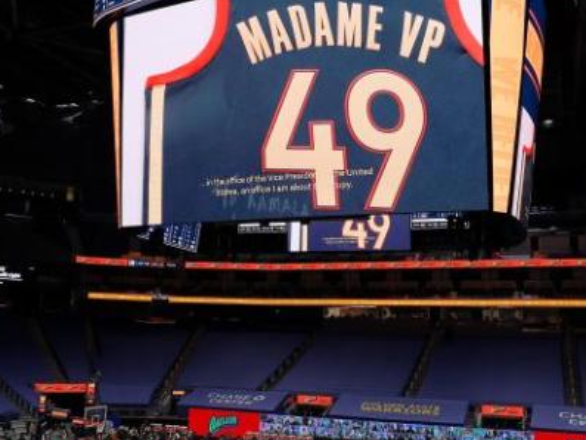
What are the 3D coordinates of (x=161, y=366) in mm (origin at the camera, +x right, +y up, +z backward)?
(-7753, -8769, -39034)

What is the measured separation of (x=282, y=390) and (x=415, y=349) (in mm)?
8075

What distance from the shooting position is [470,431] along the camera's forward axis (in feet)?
90.8

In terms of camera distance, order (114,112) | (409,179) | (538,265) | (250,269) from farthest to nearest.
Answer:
(250,269)
(538,265)
(114,112)
(409,179)

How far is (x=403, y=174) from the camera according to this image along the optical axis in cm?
880

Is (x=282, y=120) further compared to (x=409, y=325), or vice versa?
(x=409, y=325)

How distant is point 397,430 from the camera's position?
29.1 m

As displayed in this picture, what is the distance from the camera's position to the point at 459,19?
29.8 feet

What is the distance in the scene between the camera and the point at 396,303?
38.8m

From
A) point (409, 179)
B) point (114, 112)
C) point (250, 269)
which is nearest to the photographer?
point (409, 179)

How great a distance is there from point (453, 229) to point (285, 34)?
4091 mm

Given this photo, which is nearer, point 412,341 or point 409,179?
point 409,179

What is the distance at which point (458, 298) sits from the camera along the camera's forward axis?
123ft

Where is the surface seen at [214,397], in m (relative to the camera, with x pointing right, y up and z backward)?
(-4.03, -9.30, -34.06)

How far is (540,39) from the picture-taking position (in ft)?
33.4

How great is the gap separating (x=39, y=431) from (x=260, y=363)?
530 inches

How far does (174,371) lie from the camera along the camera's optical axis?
127 ft

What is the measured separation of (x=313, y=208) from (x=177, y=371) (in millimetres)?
31850

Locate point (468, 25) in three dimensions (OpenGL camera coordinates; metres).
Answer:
(2.42, 2.65, -9.03)

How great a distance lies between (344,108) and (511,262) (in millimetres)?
30223

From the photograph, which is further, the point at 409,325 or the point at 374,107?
the point at 409,325

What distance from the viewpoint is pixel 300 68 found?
31.4 ft

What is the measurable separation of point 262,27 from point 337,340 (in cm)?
3116
